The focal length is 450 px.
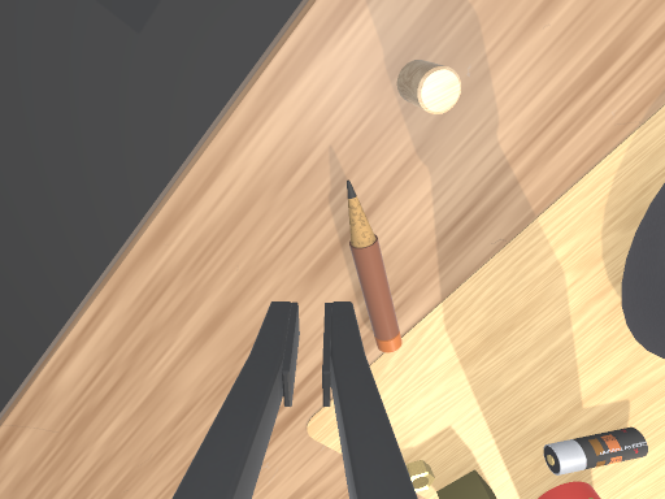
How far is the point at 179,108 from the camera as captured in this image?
0.792 metres

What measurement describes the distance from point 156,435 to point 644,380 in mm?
333

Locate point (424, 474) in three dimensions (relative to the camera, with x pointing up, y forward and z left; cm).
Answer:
(-15.6, 31.1, -6.3)

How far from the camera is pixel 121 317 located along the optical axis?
225 mm

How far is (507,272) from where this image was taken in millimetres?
255

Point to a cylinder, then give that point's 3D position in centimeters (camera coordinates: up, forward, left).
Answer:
(429, 86), at (6.2, 17.1, -3.7)

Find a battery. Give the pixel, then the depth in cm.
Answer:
(595, 450), 32.5 cm

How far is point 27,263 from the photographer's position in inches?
34.33

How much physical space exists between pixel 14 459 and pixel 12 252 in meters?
0.749

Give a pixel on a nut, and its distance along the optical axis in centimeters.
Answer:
(422, 474), 31.1 centimeters

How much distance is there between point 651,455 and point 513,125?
0.329 meters

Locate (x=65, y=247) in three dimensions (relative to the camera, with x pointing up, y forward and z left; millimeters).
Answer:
(4, 871, 516)

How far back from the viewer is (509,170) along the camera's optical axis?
226 millimetres

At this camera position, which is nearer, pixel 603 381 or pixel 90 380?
pixel 90 380

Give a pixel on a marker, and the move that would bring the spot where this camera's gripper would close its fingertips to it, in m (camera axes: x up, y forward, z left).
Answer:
[372,277], offset (0.002, 0.121, -0.024)

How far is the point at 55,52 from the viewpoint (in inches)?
28.39

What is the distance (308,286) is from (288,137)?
79 mm

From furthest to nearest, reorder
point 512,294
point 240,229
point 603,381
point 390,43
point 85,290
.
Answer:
point 85,290, point 603,381, point 512,294, point 240,229, point 390,43

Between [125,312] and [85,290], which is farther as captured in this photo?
[85,290]

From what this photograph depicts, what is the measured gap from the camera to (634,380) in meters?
0.321

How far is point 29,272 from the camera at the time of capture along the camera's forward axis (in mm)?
881
